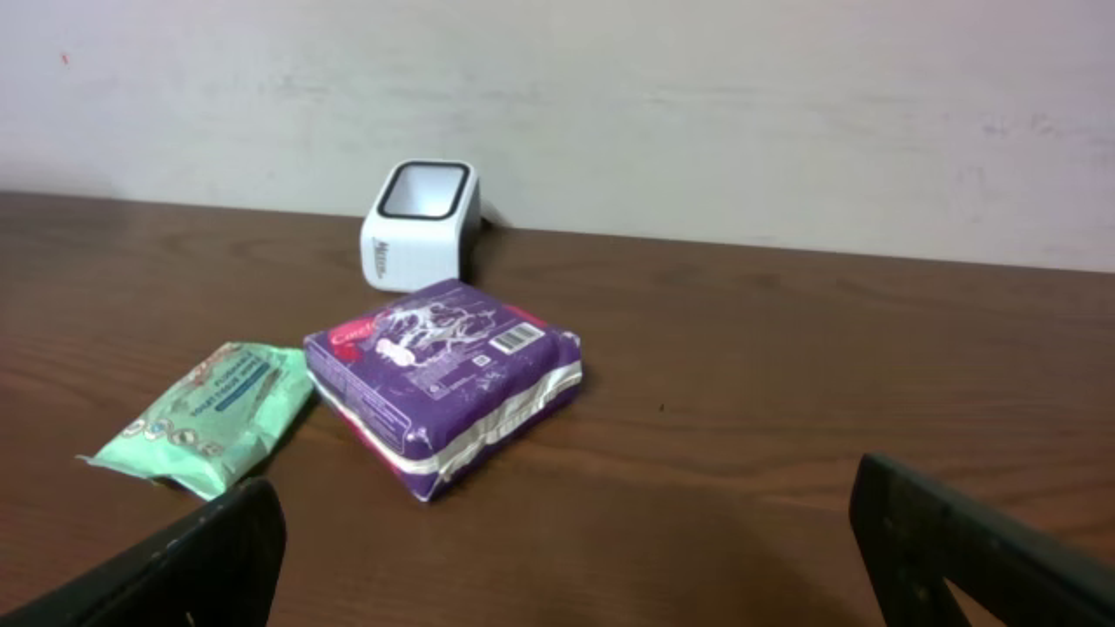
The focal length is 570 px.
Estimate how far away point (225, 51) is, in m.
0.583
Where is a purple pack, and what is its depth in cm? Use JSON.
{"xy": [446, 368], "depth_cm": 31.0}
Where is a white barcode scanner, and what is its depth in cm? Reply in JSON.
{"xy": [420, 229], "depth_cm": 46.9}
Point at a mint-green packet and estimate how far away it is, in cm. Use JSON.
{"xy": [211, 427], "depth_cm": 31.1}
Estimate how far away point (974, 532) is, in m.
0.068
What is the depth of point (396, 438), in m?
0.287
